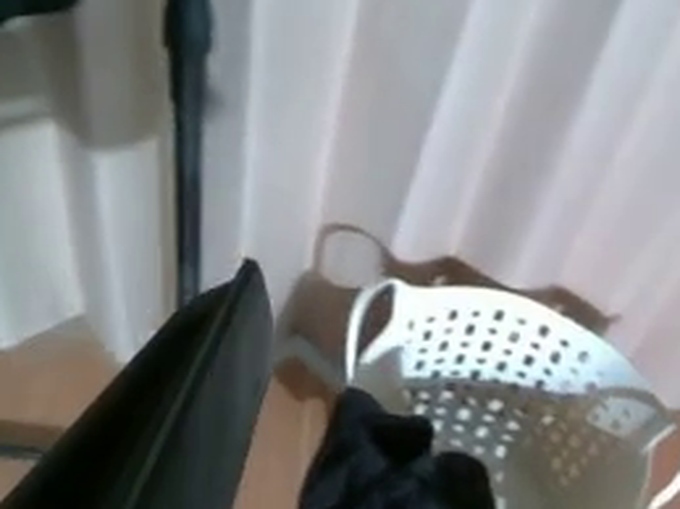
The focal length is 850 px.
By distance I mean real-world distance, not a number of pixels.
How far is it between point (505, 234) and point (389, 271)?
0.556 feet

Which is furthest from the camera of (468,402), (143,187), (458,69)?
(468,402)

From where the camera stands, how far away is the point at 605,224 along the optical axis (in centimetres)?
113.4

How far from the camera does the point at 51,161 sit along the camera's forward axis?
113.5 cm

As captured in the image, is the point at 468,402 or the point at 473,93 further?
the point at 468,402

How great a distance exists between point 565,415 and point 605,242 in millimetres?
283

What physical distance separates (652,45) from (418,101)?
26.9 cm

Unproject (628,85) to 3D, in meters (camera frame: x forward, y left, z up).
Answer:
(0.954, -0.332, 0.197)

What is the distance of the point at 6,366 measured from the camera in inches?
53.36

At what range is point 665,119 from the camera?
0.991m

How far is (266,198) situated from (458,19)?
0.348 metres

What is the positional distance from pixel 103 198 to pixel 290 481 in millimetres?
487

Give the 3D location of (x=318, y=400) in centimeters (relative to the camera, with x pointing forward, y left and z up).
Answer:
(139.9, 3.0, -23.7)

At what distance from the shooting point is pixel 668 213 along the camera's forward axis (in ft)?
3.634

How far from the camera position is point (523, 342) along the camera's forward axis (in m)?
1.231

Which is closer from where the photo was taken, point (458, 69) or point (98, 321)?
point (458, 69)

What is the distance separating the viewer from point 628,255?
1182 millimetres

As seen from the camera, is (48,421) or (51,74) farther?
(48,421)

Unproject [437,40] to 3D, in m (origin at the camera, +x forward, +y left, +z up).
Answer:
(0.930, -0.107, 0.228)

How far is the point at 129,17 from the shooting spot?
0.959 m

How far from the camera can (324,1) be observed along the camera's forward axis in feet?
3.040

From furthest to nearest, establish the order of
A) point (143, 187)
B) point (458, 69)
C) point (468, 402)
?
point (468, 402)
point (143, 187)
point (458, 69)

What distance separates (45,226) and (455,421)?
0.659m
